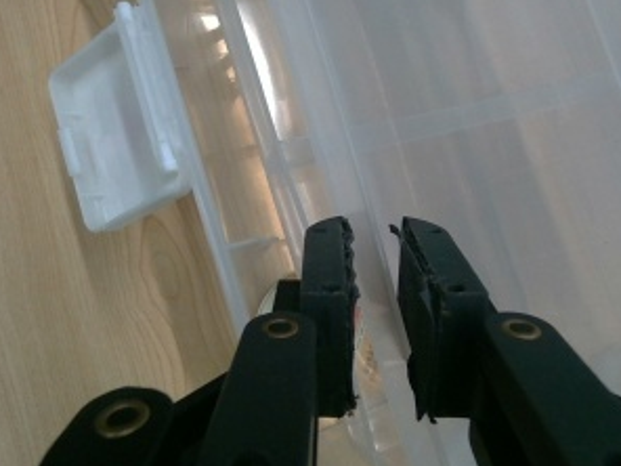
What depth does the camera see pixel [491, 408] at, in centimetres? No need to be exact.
Approximately 7 cm.
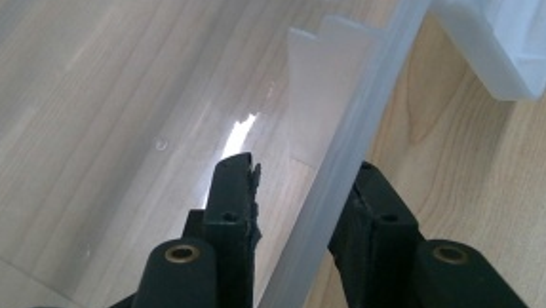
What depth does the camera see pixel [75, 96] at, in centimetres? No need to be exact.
Approximately 19 cm.
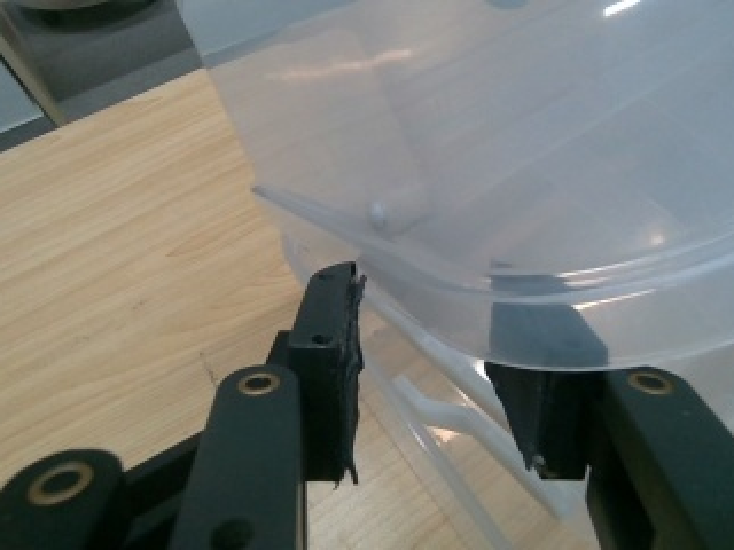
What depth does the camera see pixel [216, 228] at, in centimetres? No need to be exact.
Approximately 35 cm.
